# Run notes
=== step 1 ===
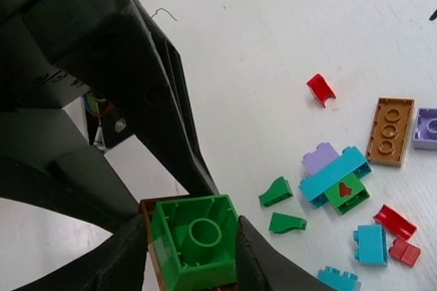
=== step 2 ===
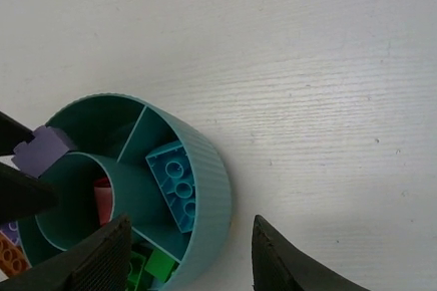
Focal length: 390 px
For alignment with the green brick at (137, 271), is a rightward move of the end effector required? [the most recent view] no
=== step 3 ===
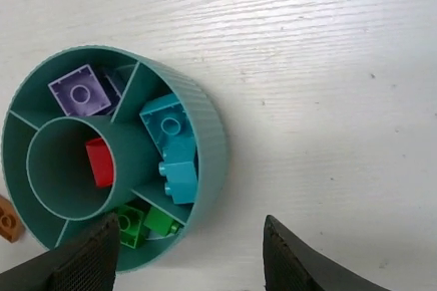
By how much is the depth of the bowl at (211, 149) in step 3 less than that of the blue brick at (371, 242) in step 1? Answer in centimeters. 7.4
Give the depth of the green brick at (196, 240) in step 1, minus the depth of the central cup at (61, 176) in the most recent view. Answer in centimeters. -10.3
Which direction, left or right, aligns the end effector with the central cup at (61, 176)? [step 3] left
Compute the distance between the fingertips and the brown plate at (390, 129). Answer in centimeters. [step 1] 29.3
